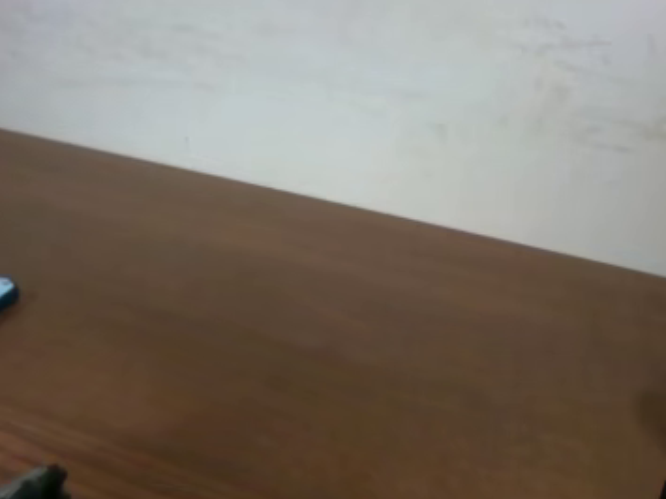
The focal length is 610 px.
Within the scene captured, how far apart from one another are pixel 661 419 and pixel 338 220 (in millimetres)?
340

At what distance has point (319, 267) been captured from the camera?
52.1 cm

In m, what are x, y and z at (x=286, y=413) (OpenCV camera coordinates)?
(-0.027, 0.096, 0.355)

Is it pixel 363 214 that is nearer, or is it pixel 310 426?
pixel 310 426

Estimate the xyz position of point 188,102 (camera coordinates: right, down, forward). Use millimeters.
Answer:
(-150, -154, 655)

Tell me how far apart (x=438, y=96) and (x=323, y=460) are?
0.375 meters

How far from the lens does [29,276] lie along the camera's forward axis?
1.509 feet

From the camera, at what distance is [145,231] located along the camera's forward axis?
1.782 ft

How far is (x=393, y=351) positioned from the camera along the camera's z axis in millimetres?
421

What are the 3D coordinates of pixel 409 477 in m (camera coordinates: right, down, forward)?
(0.041, 0.122, 0.319)

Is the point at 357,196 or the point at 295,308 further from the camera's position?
the point at 357,196

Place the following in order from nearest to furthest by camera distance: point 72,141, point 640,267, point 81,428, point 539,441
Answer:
point 81,428, point 539,441, point 640,267, point 72,141

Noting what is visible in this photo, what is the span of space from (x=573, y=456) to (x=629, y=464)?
34mm

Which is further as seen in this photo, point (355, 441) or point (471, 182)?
point (471, 182)

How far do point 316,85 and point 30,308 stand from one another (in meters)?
0.331

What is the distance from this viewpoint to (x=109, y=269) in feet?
1.578

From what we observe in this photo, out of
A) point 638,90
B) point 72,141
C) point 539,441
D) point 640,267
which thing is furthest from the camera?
point 72,141

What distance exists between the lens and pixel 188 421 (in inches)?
13.43

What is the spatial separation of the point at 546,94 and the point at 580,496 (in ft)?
1.188

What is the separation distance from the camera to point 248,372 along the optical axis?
1.267ft

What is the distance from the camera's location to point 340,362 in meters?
0.404

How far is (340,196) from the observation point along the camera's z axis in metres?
0.647

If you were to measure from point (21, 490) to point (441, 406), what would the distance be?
12.54 inches
